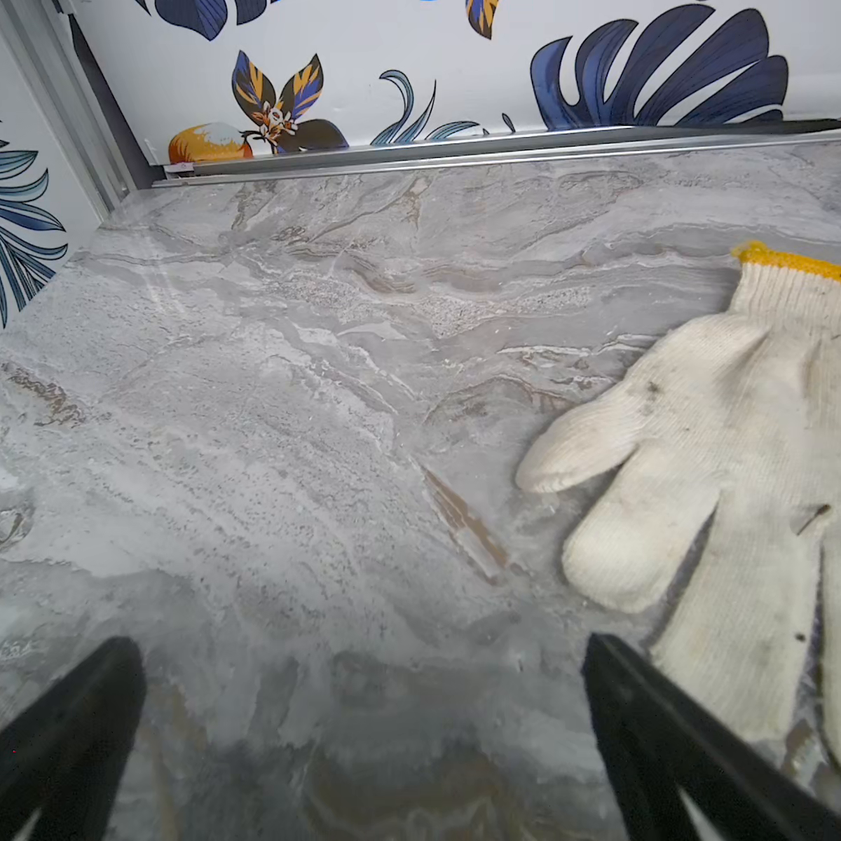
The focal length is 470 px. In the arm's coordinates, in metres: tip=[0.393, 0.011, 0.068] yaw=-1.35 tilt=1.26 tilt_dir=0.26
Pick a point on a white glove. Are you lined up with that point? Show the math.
White glove: at (778, 418)
Spot straight below the gripper: (386, 737)
Gap right in the picture ≈ 0.152 m
Gap up in the picture ≈ 0.089 m
Picture right, in the arm's axes = (cos(yaw), sin(yaw)) = (cos(-1.35), sin(-1.35)) = (0.219, -0.976)
Picture up, in the arm's axes = (-sin(yaw), cos(yaw)) = (0.976, 0.219)
Move = gap right * picture right + gap up * picture up = 0.152 * (0.219, -0.976) + 0.089 * (0.976, 0.219) = (0.120, -0.129) m
New position = tip + move = (0.393, 0.011) + (0.120, -0.129) = (0.513, -0.118) m
Length of the move = sqrt(0.120^2 + (-0.129)^2) = 0.176 m
Lined up (within 0.02 m)? 0.176 >= 0.02, so no
